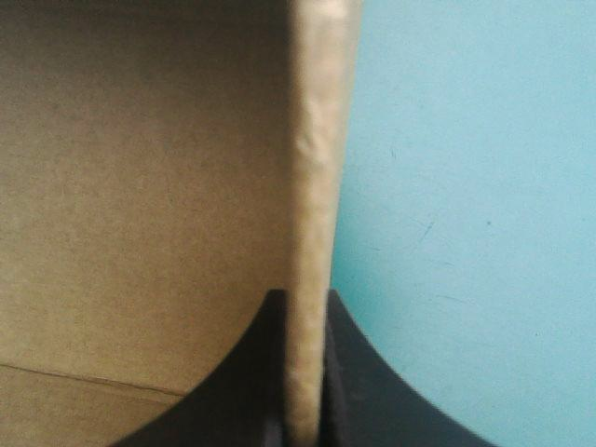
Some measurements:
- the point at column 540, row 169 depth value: 0.301 m
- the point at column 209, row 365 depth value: 0.181 m
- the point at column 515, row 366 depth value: 0.288 m
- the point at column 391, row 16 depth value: 0.323 m
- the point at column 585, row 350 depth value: 0.285 m
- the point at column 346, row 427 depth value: 0.064 m
